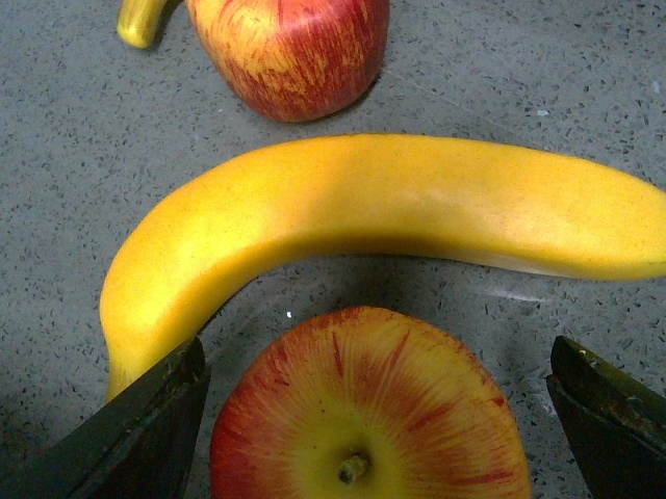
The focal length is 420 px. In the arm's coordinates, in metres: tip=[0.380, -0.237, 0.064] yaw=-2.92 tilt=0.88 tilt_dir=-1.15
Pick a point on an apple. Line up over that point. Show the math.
Apple: pixel (364, 415)
Spot straight below the gripper: (369, 343)
Offset right in the image ≈ 0.003 m
Offset up in the image ≈ -0.016 m
Image right, in the arm's axes = (cos(yaw), sin(yaw)) = (cos(-2.92), sin(-2.92)) = (-0.976, -0.220)
Image up, in the arm's axes = (-sin(yaw), cos(yaw)) = (0.220, -0.976)
Move = offset right × image right + offset up × image up = 0.003 × (-0.976, -0.220) + (-0.016) × (0.220, -0.976) = (-0.006, 0.015) m
Target = tip + move = (0.380, -0.237) + (-0.006, 0.015) = (0.374, -0.222) m
Length of the move = √((-0.006)² + 0.015²) = 0.016 m
Lined up before moving (within 0.02 m)? 0.016 < 0.02, so yes
